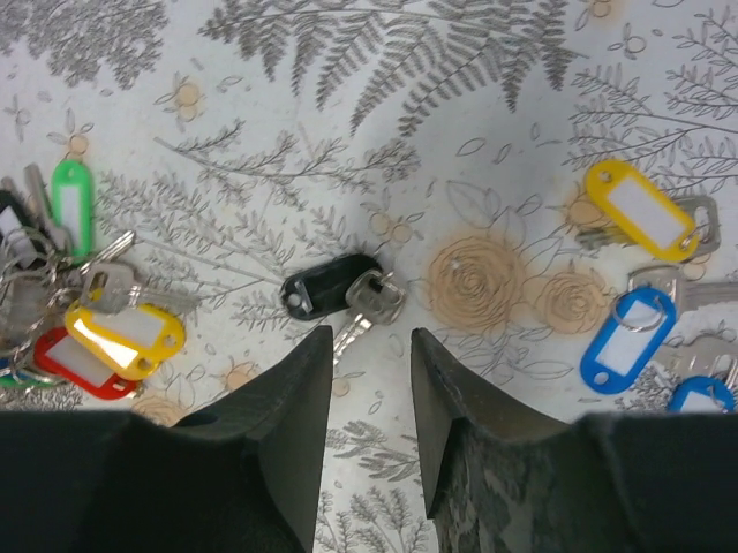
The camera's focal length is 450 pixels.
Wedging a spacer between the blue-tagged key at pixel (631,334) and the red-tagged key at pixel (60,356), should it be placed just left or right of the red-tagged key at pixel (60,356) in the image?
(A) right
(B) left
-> A
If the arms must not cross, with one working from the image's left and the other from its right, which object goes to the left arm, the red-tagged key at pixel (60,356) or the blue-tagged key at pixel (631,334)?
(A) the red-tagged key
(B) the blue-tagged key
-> A
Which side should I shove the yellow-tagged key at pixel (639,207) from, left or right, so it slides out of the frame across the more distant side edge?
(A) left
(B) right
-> B
